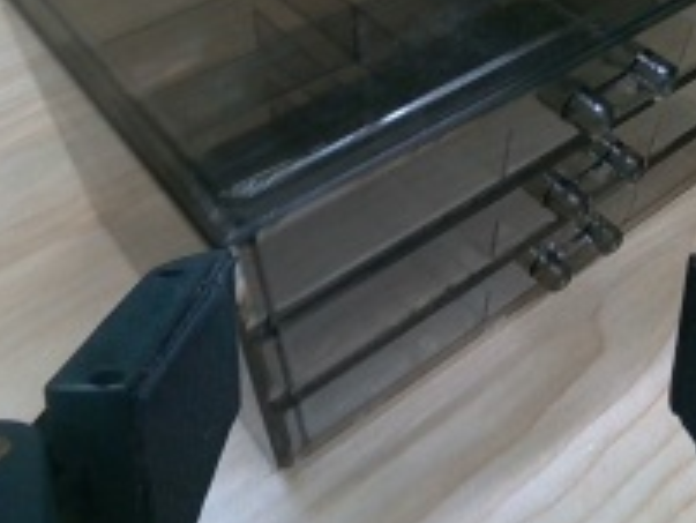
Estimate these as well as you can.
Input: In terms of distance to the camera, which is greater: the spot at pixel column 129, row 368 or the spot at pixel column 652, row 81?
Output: the spot at pixel column 652, row 81
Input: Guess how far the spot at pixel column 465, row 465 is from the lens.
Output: around 224 millimeters
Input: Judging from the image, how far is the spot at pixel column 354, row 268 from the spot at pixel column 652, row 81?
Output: around 95 millimeters
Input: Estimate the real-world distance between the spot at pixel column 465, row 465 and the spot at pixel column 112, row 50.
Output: around 173 millimeters
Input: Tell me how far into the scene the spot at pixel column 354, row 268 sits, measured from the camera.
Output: around 179 millimeters
